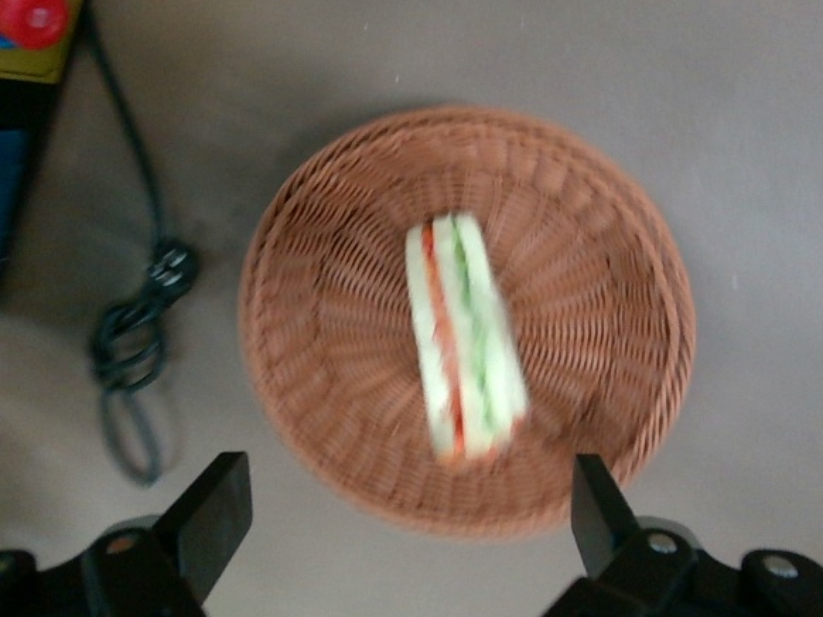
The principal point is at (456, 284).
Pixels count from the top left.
Give the sandwich's location relative to the fingertip point as (x, y, z) in mm; axes follow the camera with x right, y down, z forward.
Answer:
(16, -22, 148)
